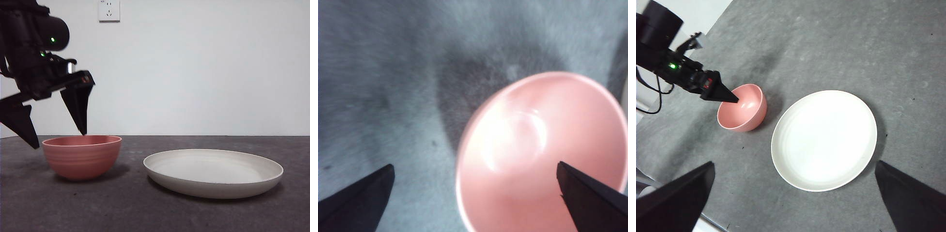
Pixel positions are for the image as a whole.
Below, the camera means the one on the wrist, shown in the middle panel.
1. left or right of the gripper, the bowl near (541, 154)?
To grasp the bowl near (541, 154), the jaws have to slide right.
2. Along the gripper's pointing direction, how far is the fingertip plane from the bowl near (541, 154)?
The forward offset of the bowl near (541, 154) from the gripper's fingertips along the gripper's pointing direction is 62 mm.
